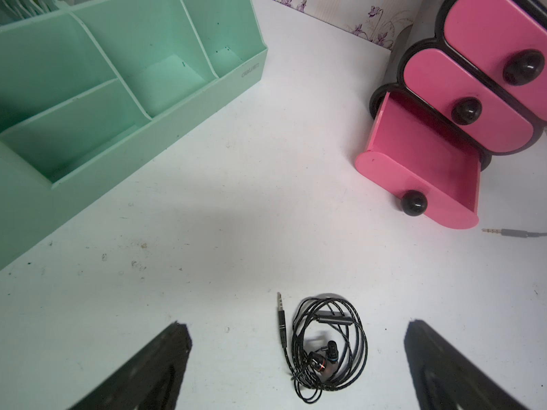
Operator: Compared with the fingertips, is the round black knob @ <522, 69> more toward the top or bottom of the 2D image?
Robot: The round black knob @ <522, 69> is closer to the top edge than the fingertips.
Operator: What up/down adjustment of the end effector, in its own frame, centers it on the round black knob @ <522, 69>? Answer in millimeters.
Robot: It's 96 millimeters up in the gripper's frame.
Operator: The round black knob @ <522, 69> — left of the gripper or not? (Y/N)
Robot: N
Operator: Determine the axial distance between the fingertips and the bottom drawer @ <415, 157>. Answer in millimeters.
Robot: 275 millimeters.
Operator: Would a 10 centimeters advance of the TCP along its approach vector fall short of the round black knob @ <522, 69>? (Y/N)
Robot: Y
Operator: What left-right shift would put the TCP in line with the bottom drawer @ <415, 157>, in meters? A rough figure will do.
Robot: Around 0.18 meters to the right.
